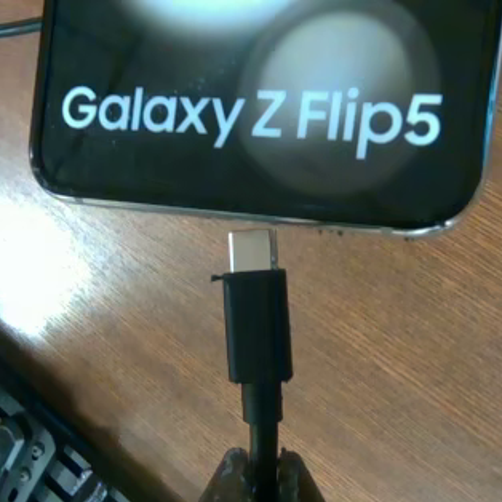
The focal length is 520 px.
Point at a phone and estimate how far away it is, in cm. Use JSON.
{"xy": [277, 111], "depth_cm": 7.7}
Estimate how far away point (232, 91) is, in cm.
7.8
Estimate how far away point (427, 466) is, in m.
0.279
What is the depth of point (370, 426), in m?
0.290
